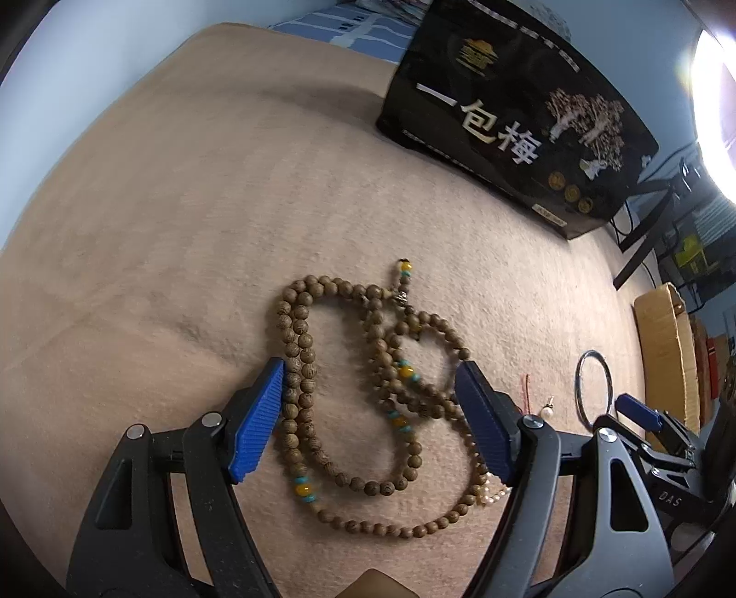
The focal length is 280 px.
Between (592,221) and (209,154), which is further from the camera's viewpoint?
(592,221)

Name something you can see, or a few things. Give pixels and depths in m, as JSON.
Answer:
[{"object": "tan blanket", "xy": [184, 230], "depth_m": 0.122}]

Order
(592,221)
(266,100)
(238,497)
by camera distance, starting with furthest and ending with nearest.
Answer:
1. (592,221)
2. (266,100)
3. (238,497)

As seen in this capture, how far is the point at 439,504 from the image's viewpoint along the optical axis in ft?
0.36

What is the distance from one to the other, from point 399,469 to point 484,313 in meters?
0.10

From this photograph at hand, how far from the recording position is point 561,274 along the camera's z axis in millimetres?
211

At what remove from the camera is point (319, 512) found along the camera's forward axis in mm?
93

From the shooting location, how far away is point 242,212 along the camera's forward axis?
13.8cm

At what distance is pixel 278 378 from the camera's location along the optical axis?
0.340ft

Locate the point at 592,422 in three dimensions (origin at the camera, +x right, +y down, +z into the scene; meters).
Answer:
(0.182, 0.108, 0.159)

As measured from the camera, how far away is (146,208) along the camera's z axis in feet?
0.39

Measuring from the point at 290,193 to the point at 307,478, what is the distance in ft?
0.48

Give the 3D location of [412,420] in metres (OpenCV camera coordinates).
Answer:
(0.021, 0.062, 0.124)

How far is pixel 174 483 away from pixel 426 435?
0.12m

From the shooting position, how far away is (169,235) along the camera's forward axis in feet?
0.39

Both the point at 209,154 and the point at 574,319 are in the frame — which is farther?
the point at 574,319

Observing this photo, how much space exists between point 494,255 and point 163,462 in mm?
213

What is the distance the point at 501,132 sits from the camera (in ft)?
0.59
